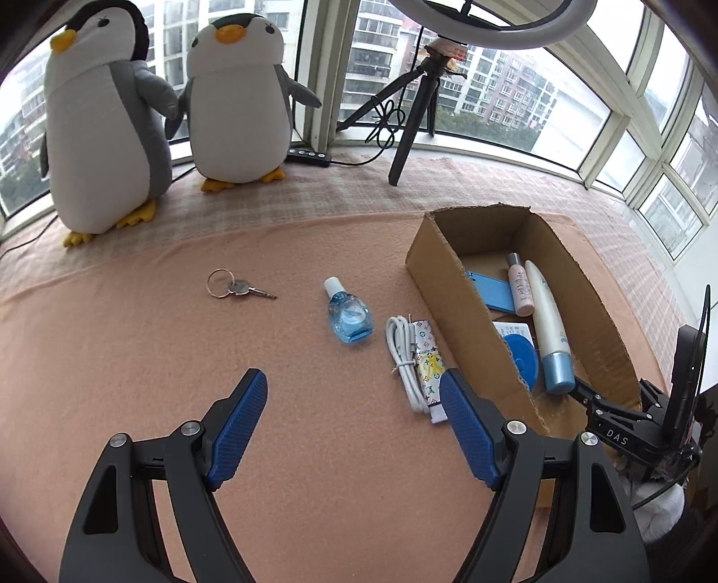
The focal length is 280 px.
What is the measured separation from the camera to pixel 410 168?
0.377 meters

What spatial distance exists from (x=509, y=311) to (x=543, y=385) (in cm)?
7.8

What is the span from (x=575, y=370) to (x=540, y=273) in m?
0.117

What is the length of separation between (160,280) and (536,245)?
390 millimetres

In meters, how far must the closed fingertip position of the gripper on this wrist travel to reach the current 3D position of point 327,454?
0.073

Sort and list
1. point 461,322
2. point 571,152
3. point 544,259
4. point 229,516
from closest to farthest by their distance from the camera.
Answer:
point 229,516
point 461,322
point 544,259
point 571,152

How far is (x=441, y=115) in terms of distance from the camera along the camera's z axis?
412 millimetres

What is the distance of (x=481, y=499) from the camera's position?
147 mm

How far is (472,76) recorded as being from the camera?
1.144 ft

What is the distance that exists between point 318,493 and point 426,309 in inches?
6.62

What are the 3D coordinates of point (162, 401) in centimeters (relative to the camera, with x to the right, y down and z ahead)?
(-13.6, 7.4, 15.2)

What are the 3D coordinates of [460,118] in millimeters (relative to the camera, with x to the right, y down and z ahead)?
(207, -348, 426)

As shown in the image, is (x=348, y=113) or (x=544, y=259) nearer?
(x=544, y=259)

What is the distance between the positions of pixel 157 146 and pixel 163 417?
270 mm

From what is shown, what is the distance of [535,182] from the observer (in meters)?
0.485

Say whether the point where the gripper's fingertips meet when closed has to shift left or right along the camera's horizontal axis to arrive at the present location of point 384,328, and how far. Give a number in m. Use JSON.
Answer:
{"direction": "right", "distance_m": 0.024}

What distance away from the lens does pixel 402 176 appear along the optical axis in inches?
14.14

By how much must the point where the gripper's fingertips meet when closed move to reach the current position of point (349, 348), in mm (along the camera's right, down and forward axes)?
(-3, 3, 72)

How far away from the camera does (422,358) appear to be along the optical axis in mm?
195

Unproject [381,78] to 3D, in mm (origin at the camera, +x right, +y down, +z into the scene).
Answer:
(43, -342, 329)

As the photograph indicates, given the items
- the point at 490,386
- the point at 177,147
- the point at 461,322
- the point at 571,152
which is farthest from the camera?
the point at 571,152

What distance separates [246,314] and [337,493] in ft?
0.479

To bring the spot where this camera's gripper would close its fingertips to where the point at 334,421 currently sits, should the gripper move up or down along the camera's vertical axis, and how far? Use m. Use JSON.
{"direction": "down", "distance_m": 0.048}

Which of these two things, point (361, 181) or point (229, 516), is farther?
point (361, 181)

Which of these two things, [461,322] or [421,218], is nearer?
[461,322]

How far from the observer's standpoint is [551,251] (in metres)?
0.247

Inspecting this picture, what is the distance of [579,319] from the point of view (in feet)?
0.732
